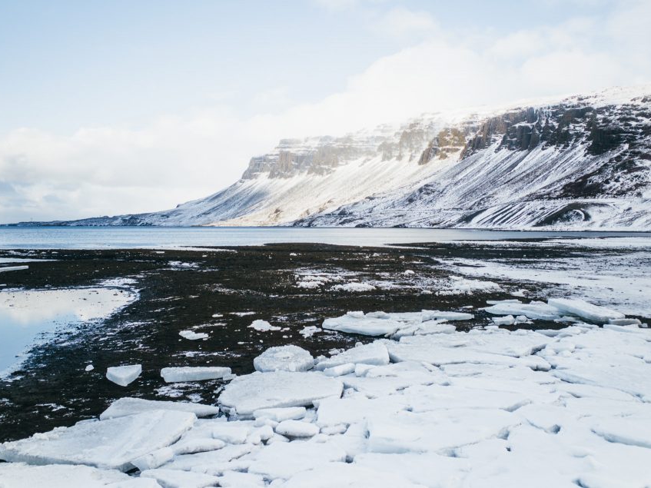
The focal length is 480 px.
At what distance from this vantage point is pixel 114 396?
768 cm

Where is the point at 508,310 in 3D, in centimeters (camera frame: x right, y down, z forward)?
(537, 197, 1418)

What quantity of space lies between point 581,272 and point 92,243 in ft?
197

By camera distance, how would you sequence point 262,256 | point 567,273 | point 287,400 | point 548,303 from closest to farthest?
point 287,400 → point 548,303 → point 567,273 → point 262,256

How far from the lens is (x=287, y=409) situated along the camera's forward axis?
21.6 feet

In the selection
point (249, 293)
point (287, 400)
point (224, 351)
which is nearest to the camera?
point (287, 400)

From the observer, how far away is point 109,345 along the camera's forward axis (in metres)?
10.8

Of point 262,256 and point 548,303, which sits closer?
point 548,303

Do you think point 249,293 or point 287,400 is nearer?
point 287,400

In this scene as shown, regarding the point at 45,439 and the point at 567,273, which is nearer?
the point at 45,439

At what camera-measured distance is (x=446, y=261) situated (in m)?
32.3

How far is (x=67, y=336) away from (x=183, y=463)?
788 centimetres

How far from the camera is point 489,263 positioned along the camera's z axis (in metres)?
30.3

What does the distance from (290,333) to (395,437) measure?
21.5 ft

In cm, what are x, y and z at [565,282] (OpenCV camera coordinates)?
(1050, 169, 2117)

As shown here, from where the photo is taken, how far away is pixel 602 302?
16020 millimetres

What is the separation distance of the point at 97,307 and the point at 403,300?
400 inches

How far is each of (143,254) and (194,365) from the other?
33.4 metres

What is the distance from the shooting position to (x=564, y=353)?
9.27 m

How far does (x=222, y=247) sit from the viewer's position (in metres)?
53.8

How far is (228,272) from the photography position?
25.8 meters

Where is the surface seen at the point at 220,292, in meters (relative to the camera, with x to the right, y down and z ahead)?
(-4.03, 1.86, 18.43)

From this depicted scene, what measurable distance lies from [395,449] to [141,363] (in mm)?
5917
